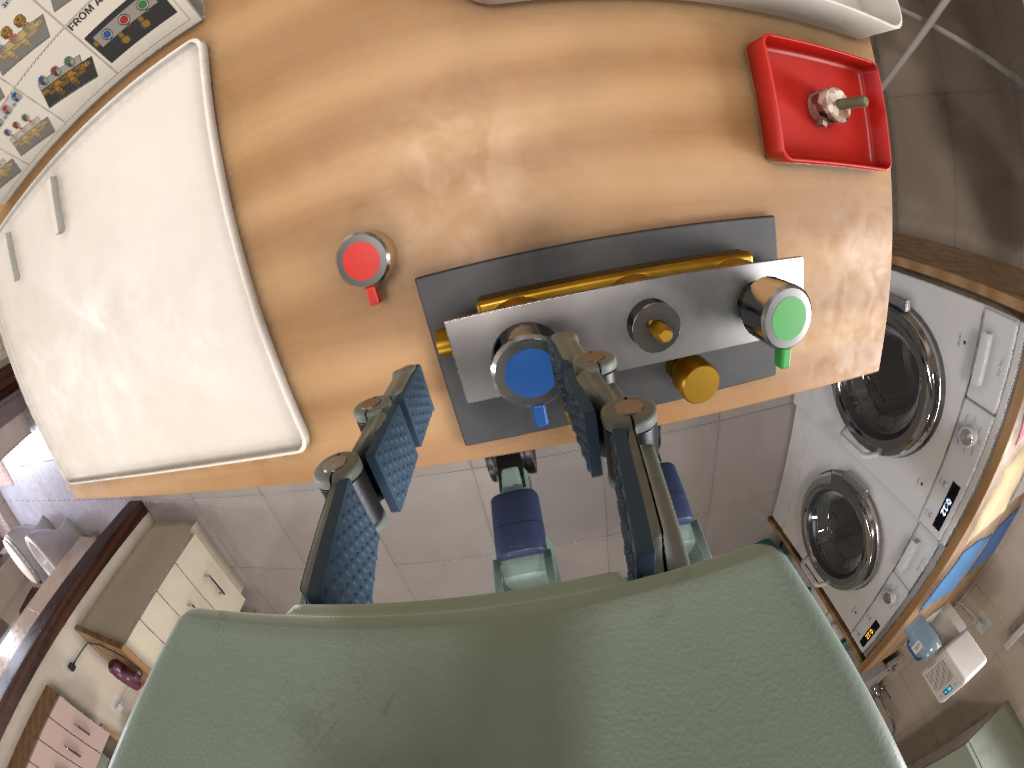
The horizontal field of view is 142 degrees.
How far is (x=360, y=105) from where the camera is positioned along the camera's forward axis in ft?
0.79

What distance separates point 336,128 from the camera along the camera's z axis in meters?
0.25

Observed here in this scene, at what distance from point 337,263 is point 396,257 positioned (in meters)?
0.04

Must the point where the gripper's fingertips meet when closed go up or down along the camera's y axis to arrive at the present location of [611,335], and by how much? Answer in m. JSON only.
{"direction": "up", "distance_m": 0.034}

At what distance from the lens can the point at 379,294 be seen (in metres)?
0.28

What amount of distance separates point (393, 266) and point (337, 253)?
0.04 m

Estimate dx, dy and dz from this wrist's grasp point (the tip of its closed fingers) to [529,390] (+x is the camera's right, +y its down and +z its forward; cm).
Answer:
(1.9, 0.0, 4.9)

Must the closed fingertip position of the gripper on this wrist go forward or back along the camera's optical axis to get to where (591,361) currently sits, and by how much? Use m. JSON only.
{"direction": "back", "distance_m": 0.026}

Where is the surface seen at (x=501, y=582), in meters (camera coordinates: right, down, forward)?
(-0.016, 0.311, 0.596)

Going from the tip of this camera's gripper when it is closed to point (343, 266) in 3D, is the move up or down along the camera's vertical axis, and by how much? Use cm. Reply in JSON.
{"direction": "up", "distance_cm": 8.7}

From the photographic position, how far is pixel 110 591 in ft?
3.44

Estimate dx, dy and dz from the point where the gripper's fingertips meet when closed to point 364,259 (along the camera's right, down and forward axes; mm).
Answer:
(-93, -91, 97)

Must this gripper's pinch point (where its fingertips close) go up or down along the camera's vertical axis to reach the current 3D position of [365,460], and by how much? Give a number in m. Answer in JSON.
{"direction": "down", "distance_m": 0.021}

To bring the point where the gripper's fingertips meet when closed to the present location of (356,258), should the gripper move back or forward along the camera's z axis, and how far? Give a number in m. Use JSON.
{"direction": "forward", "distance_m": 0.096}

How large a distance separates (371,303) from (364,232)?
51 mm

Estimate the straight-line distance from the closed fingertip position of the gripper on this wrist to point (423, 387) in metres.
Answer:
0.03

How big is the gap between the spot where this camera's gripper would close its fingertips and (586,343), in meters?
0.10

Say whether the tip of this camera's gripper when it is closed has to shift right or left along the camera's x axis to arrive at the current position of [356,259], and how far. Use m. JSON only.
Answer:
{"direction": "left", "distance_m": 0.099}

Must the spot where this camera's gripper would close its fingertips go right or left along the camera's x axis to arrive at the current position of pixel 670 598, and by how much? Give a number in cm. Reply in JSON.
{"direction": "right", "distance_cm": 2.8}

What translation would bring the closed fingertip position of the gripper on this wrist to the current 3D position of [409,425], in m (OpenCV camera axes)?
(-0.031, 0.013, -0.010)
